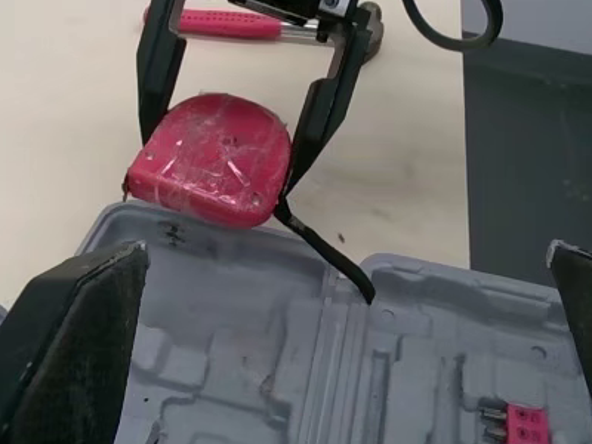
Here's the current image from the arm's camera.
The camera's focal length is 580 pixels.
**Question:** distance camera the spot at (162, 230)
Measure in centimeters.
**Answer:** About 29 cm.

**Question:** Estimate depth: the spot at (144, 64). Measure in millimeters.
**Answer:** About 239 mm.

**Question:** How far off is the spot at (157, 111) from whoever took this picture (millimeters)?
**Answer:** The depth is 249 mm.

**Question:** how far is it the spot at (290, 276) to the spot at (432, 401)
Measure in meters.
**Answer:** Looks like 0.09 m.

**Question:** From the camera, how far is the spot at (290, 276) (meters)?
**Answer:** I'd estimate 0.28 m.

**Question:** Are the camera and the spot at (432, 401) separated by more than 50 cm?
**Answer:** nope

